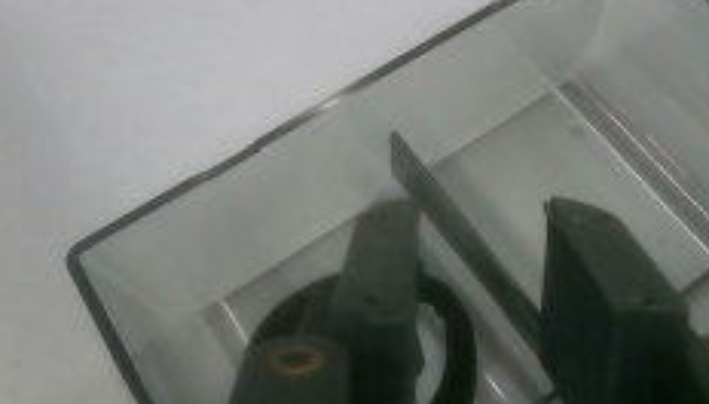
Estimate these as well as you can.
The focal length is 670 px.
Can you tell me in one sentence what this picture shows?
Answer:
Two dark gripper fingers reach over a clear plastic box with a divider inside, where a black ring-shaped object sits partly hidden, all on a pale surface.
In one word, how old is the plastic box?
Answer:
Unknown
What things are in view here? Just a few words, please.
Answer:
Gripper fingers, clear divided box, black ring-shaped object, pale surface
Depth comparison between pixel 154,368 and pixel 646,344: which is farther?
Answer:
I think pixel 154,368.
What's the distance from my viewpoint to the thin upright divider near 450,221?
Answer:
Estimated at 14.9 cm.
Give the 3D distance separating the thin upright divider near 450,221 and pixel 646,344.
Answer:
Roughly 8.1 cm in a straight line.
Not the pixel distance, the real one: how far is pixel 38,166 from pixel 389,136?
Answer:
They're about 9.4 cm apart.
